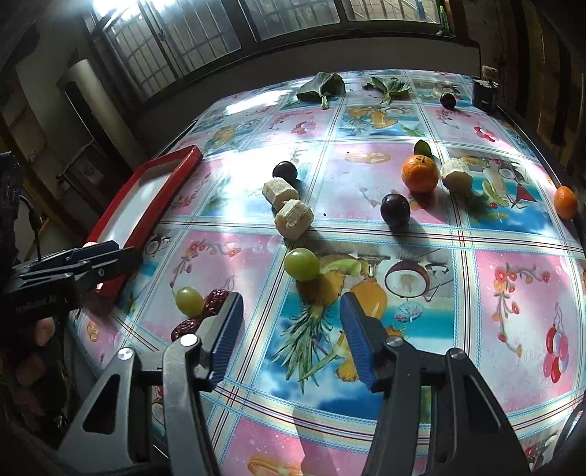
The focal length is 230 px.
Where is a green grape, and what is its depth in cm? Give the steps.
Pixel: (302, 265)
Edge pixels: (284, 264), (319, 264)
Span in pixels = 319 - 284 = 35 px
Actual span ≈ 2.5 cm
Depth = focal length * actual span / span in pixels = 230 * 2.5 / 35 = 16.4 cm
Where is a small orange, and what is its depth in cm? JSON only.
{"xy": [420, 174], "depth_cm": 16.7}
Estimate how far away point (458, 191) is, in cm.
16.7
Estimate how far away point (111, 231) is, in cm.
34.2
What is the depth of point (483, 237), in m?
0.138
